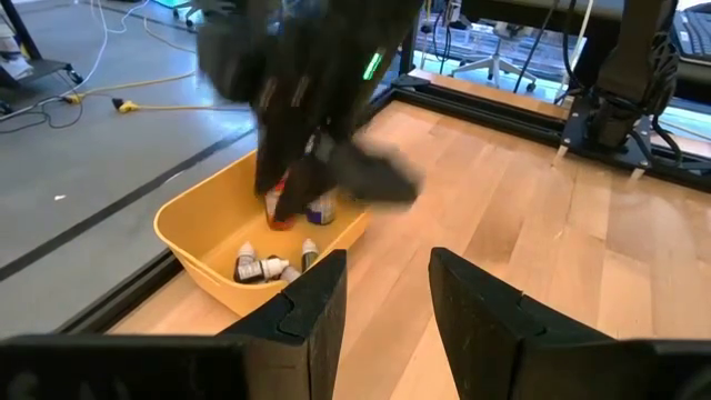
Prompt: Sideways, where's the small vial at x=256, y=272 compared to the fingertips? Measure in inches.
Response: 4.4 inches left.

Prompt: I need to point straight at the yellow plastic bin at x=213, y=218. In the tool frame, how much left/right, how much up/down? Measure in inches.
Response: 6.4 inches left / 3.5 inches down.

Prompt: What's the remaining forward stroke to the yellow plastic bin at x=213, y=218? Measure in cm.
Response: Approx. 25.3 centimetres.

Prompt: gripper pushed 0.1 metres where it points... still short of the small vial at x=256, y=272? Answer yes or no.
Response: Yes.

